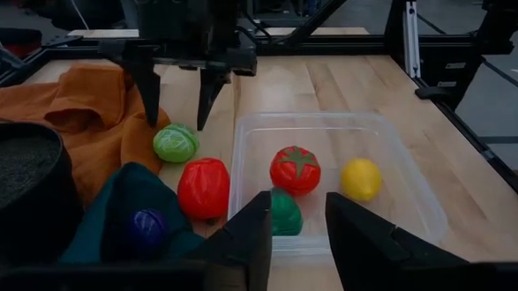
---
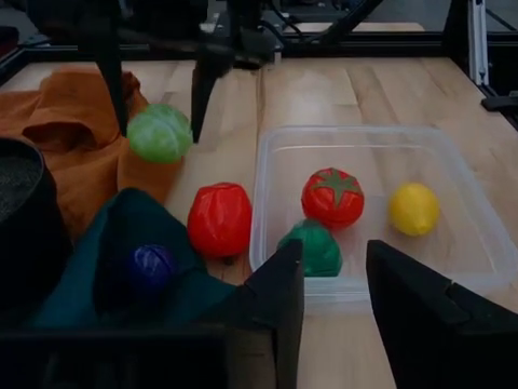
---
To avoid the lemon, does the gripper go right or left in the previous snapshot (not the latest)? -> left
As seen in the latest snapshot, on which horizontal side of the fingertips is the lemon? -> right
